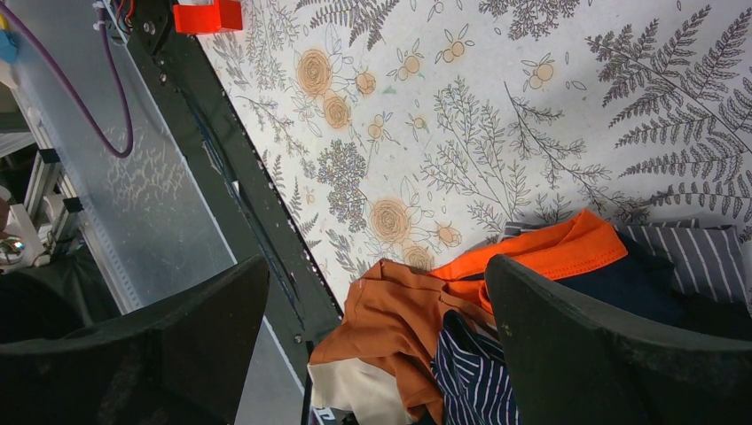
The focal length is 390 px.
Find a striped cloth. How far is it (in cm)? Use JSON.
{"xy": [703, 250], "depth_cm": 20.1}
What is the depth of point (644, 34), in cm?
20.6
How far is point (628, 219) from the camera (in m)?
0.233
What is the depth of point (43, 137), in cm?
74.2
